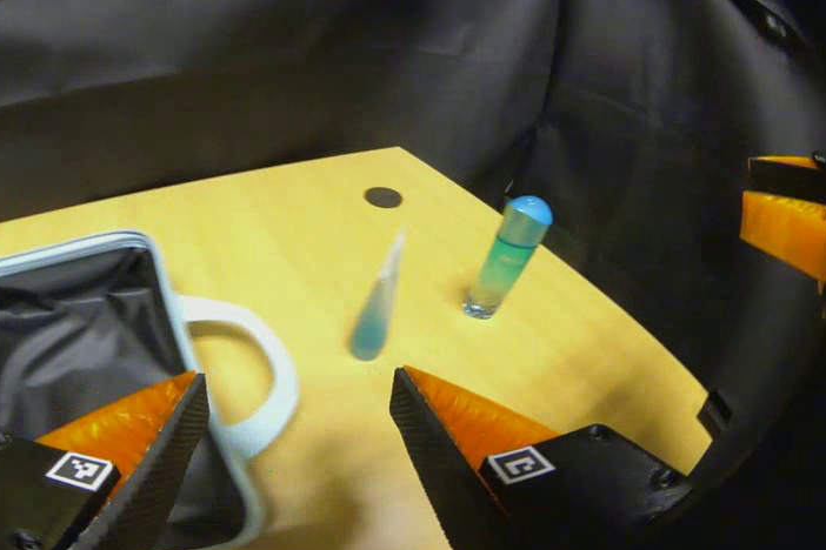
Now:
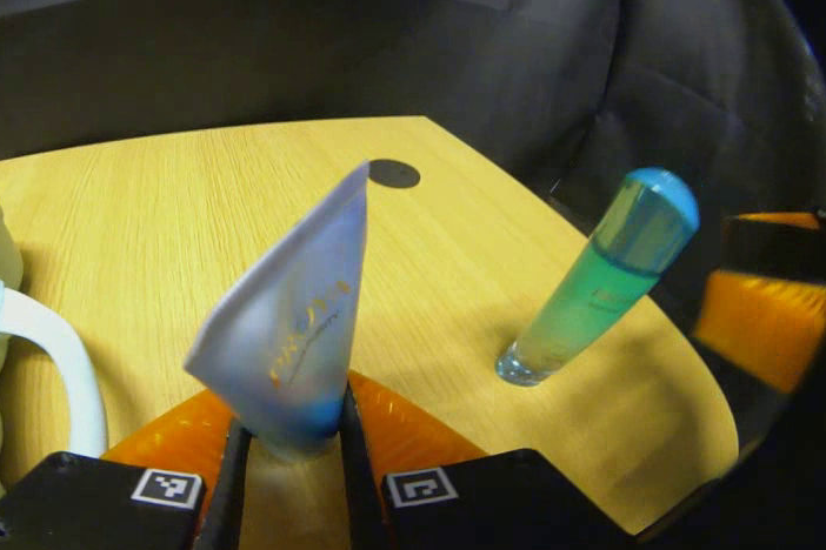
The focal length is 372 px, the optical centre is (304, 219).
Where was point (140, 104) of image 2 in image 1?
[196, 155]
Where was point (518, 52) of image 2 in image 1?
[469, 89]
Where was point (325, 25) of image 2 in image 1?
[327, 89]
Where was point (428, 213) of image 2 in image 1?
[410, 223]
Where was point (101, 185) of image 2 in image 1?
[183, 219]
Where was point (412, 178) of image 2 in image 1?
[397, 199]
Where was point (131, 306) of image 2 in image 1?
[246, 296]
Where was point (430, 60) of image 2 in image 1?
[401, 106]
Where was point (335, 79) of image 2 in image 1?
[334, 127]
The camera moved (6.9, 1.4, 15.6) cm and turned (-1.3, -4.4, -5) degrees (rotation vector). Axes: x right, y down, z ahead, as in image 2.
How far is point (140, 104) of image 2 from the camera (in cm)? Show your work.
In image 1: (196, 155)
Lens distortion: too large to triangulate
Depth ≈ 34.2 cm
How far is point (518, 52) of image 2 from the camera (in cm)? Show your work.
In image 1: (469, 89)
Lens distortion: too large to triangulate
Depth ≈ 42.5 cm
